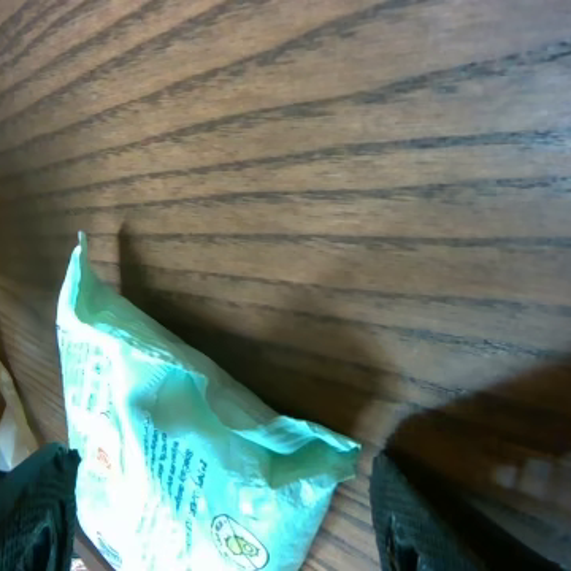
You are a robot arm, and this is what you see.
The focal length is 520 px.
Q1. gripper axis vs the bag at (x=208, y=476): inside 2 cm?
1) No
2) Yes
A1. 2) Yes

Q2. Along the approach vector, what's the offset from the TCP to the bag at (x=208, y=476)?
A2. 0.007 m.

